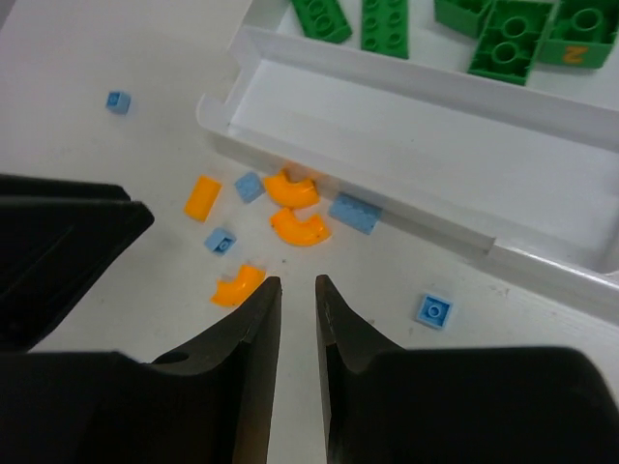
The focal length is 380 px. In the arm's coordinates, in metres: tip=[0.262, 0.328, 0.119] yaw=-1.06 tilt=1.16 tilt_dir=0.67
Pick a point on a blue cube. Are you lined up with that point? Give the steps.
Blue cube: at (119, 101)
Spot straight below the gripper: (357, 304)
Gap right in the picture ≈ -0.201 m
Gap up in the picture ≈ 0.183 m
Picture right, in the arm's axes = (cos(yaw), sin(yaw)) = (cos(-1.06), sin(-1.06)) = (0.489, -0.872)
Picture up, in the arm's axes = (-sin(yaw), cos(yaw)) = (0.872, 0.489)
Move = gap right · picture right + gap up · picture up = -0.201 · (0.489, -0.872) + 0.183 · (0.872, 0.489) = (0.061, 0.265) m
Goal = tip + move = (0.262, 0.328) + (0.061, 0.265) = (0.323, 0.593) m
Distance to move = √(0.061² + 0.265²) = 0.272 m
Lined up (within 0.02 m)? 0.272 ≥ 0.02, so no
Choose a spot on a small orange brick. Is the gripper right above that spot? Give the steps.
Small orange brick: at (207, 188)
Spot straight below the gripper: (357, 304)
Gap right in the picture ≈ -0.108 m
Gap up in the picture ≈ 0.088 m
Picture right, in the arm's axes = (cos(yaw), sin(yaw)) = (cos(-1.06), sin(-1.06)) = (0.489, -0.872)
Picture up, in the arm's axes = (-sin(yaw), cos(yaw)) = (0.872, 0.489)
Move = gap right · picture right + gap up · picture up = -0.108 · (0.489, -0.872) + 0.088 · (0.872, 0.489) = (0.024, 0.137) m
Goal = tip + move = (0.262, 0.328) + (0.024, 0.137) = (0.286, 0.465) m
Distance to move = √(0.024² + 0.137²) = 0.139 m
Lined up (within 0.02 m)? 0.139 ≥ 0.02, so no
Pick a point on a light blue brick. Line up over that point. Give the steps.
Light blue brick: at (360, 215)
Spot straight below the gripper: (357, 304)
Gap right in the picture ≈ 0.006 m
Gap up in the picture ≈ 0.056 m
Picture right, in the arm's axes = (cos(yaw), sin(yaw)) = (cos(-1.06), sin(-1.06)) = (0.489, -0.872)
Picture up, in the arm's axes = (-sin(yaw), cos(yaw)) = (0.872, 0.489)
Move = gap right · picture right + gap up · picture up = 0.006 · (0.489, -0.872) + 0.056 · (0.872, 0.489) = (0.052, 0.022) m
Goal = tip + move = (0.262, 0.328) + (0.052, 0.022) = (0.314, 0.350) m
Distance to move = √(0.052² + 0.022²) = 0.056 m
Lined up already (within 0.02 m)? 0.056 ≥ 0.02, so no
